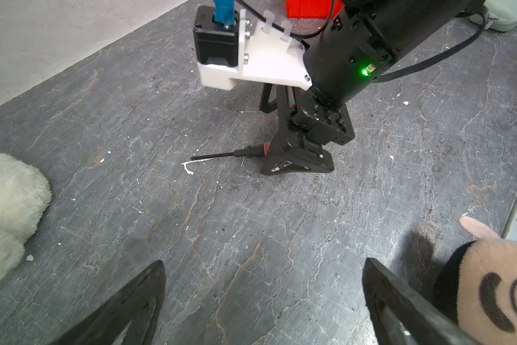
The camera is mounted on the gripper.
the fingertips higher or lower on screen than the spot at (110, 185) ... Lower
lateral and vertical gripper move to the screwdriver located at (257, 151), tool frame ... Left by 6 mm; down by 24 mm
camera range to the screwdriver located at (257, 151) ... 277 mm
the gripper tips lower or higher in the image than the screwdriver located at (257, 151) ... Lower
